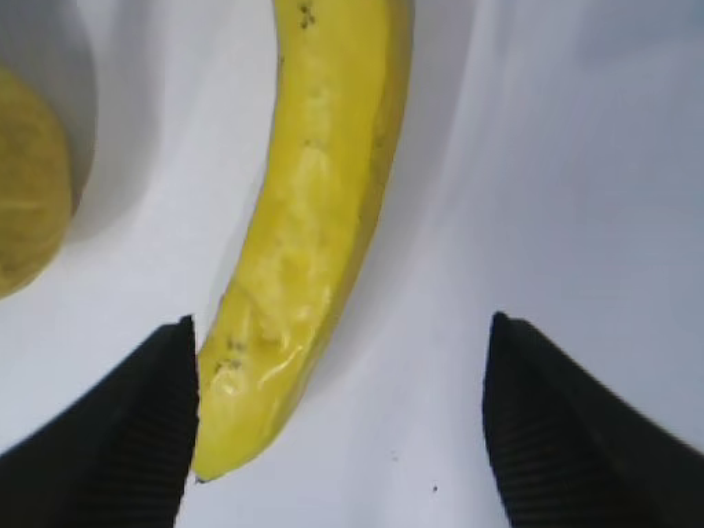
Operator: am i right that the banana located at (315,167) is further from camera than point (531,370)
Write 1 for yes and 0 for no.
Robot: 1
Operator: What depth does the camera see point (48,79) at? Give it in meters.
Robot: 0.213 m.
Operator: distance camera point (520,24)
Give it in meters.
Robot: 0.186 m.
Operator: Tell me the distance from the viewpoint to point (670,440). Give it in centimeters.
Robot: 8.3 cm.
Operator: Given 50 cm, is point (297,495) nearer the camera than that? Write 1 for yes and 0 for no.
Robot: 1
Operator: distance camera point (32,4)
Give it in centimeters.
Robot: 20.8 cm.
